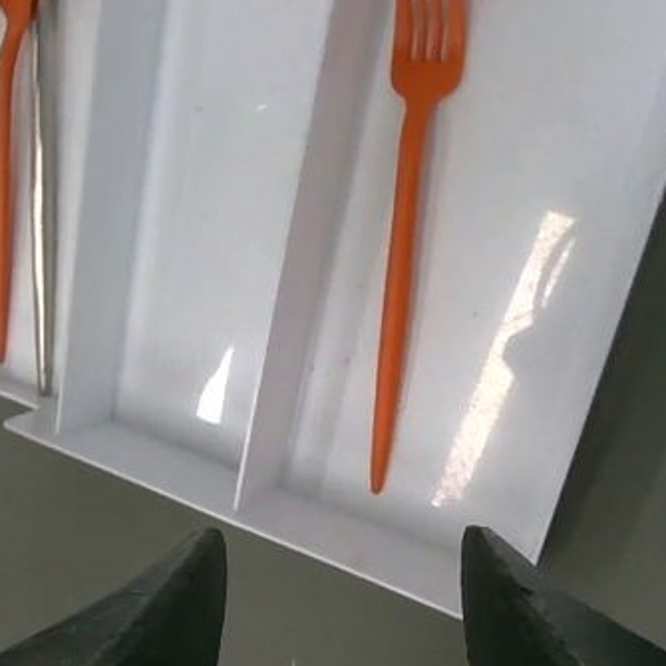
I need to center on the orange spoon near (18, 18). Shift left or right?
That's left.

What direction, left or right, puts the gripper in line with the white tray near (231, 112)?
Left, as far as I can tell.

Say how far the tool tip is from the orange fork near (430, 32).
My estimate: 17.0 centimeters.

